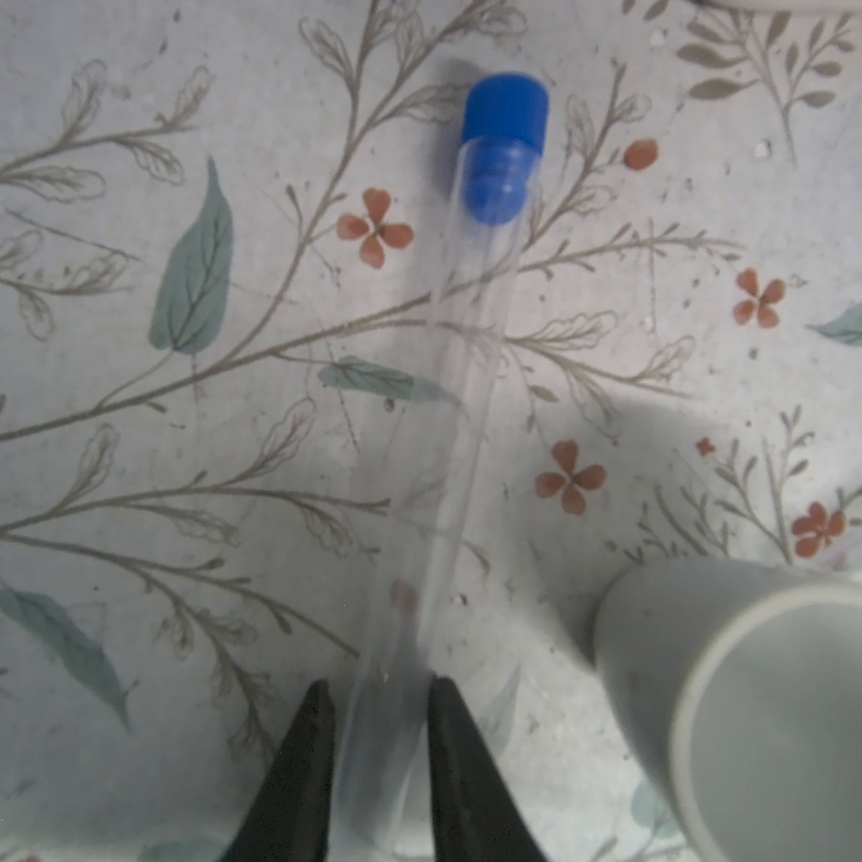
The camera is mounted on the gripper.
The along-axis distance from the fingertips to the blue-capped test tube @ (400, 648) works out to 7 millimetres.
